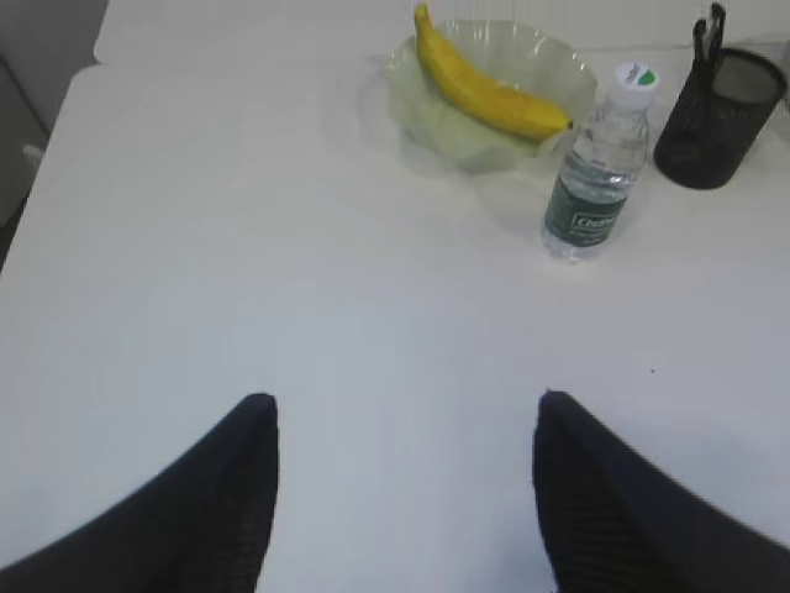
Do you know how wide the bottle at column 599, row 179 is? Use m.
0.057 meters
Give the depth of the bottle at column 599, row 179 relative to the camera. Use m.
0.471 meters
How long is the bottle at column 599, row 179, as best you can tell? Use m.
0.155 meters
